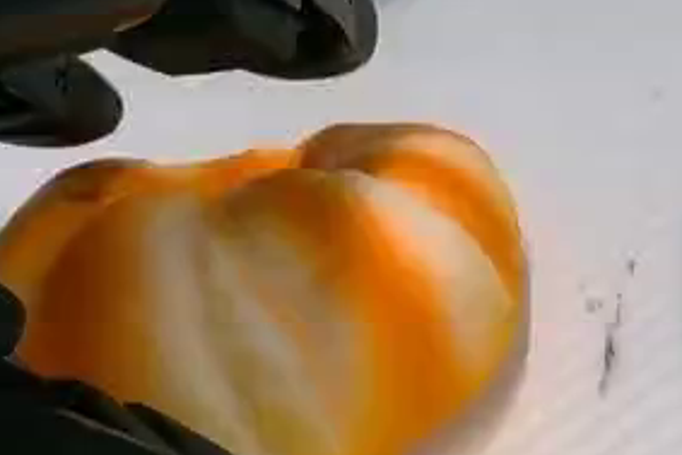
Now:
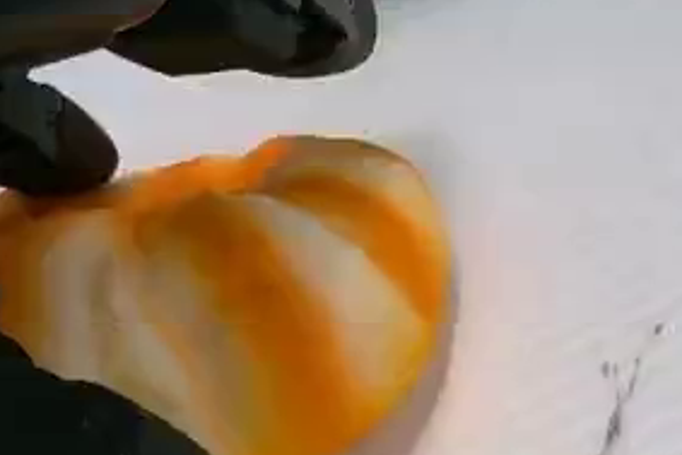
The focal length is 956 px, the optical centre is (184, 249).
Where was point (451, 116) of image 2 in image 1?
[403, 109]
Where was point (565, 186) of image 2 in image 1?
[521, 157]
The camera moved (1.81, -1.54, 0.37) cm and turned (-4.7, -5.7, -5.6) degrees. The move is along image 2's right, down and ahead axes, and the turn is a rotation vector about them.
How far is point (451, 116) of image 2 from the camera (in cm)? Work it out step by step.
Match in image 1: (403, 109)
Lens distortion: small
Without the rotation = (403, 109) rotated by (4.7, 5.7, 5.6) degrees = (527, 50)
Disparity in x = 527 - 451 = 76 px
Pixels from centre = 527 - 184 = 343 px
Depth = (focal length * move right - pixels from centre * move ahead) / disparity = (956 * 1.81 - 343 * 0.37) / 76 = (1730.36 - 126.91) / 76 = 1603.45 / 76 = 21.1 cm
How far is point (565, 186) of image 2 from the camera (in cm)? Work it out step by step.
Match in image 1: (521, 157)
Lens distortion: small
Without the rotation = (521, 157) rotated by (4.7, 5.7, 5.6) degrees = (648, 112)
Disparity in x = 648 - 565 = 83 px
Pixels from centre = 648 - 184 = 464 px
Depth = (focal length * move right - pixels from centre * move ahead) / disparity = (956 * 1.81 - 464 * 0.37) / 83 = (1730.36 - 171.68) / 83 = 1558.68 / 83 = 18.8 cm
